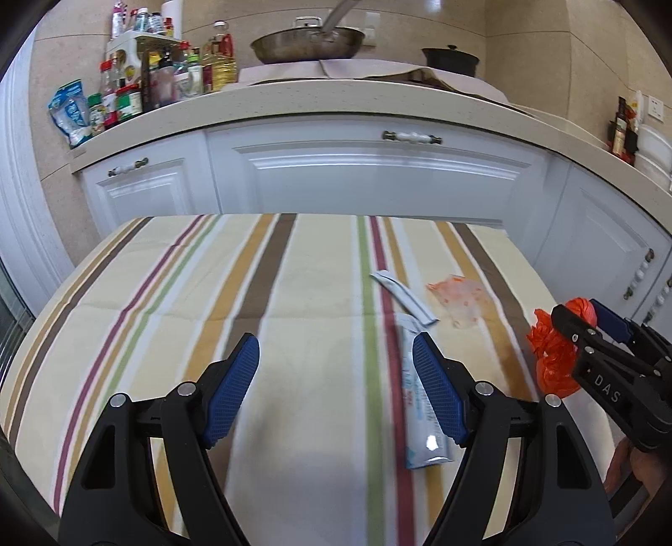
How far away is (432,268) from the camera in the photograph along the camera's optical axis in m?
0.307

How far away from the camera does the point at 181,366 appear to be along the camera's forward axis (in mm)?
195

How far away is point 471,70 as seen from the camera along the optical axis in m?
0.521

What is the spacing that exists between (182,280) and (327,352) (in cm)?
20.8

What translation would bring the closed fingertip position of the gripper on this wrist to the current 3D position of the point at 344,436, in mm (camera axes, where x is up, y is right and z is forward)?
(-83, 5, 28)

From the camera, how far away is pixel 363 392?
18.7 centimetres

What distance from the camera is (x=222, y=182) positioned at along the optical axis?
0.474 metres

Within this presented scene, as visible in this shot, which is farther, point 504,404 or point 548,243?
point 548,243

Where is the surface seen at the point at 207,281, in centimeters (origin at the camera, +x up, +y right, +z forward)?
(-1.2, -15.8, 28.7)

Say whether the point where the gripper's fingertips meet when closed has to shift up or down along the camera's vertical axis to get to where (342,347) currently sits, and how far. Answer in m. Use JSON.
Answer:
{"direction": "down", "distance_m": 0.032}

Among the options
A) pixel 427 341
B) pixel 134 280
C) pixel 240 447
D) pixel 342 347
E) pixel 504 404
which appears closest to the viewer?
pixel 504 404

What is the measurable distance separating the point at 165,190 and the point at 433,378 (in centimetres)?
58.2

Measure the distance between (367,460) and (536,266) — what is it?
0.719m

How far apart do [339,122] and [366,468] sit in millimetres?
487

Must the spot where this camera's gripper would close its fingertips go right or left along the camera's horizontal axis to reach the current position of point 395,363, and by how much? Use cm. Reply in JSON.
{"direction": "right", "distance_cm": 5.0}

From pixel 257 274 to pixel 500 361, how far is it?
10.99 inches

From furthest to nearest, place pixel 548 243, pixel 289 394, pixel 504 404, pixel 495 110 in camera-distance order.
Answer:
1. pixel 548 243
2. pixel 495 110
3. pixel 289 394
4. pixel 504 404

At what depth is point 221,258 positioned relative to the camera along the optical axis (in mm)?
323

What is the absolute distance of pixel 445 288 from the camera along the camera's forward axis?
0.277 meters

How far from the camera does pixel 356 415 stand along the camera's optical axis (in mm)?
172

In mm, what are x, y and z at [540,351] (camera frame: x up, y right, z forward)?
(-61, 156, 146)

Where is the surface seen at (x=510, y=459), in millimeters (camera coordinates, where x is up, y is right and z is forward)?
(-145, 133, 125)

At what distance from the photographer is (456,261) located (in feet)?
1.046

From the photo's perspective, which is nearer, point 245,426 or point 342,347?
point 245,426

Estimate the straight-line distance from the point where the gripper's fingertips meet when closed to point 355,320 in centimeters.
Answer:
11.7

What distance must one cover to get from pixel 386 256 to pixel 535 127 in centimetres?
49.4

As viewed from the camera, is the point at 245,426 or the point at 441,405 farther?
the point at 245,426
